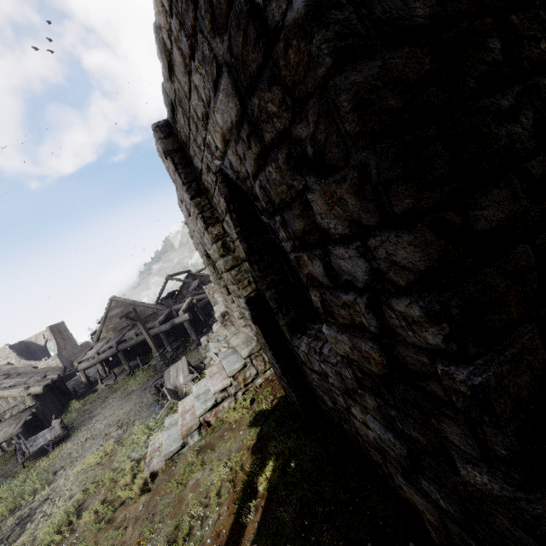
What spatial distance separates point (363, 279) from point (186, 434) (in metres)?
9.61

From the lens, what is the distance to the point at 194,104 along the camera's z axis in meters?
3.68

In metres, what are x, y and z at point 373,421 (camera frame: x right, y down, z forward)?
(0.90, 1.32, 2.44)

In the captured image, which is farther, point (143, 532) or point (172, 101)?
point (143, 532)

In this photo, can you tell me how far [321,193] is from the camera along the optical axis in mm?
1496

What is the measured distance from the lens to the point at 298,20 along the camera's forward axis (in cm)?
108

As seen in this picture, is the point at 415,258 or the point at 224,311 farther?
the point at 224,311

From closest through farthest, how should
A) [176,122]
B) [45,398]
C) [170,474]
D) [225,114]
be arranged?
[225,114] → [176,122] → [170,474] → [45,398]

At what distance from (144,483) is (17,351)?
44105mm

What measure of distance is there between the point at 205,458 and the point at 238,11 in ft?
31.1

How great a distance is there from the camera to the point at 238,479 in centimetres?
644

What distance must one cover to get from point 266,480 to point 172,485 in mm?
3545

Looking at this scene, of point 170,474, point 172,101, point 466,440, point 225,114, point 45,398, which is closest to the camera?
point 466,440

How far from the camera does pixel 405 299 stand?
1.32 meters

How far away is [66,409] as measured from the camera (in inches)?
821

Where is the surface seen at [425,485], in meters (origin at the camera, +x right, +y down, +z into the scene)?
(1.21, 1.69, 2.17)

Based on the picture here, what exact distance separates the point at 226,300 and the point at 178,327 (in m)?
12.9

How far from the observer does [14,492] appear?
10836mm

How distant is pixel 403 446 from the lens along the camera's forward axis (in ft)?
6.91

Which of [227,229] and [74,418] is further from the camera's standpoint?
[74,418]

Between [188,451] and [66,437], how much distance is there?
11.8m

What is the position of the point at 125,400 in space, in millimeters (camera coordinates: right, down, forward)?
(-9012, 7811, 16719)

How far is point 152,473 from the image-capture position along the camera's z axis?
8500mm
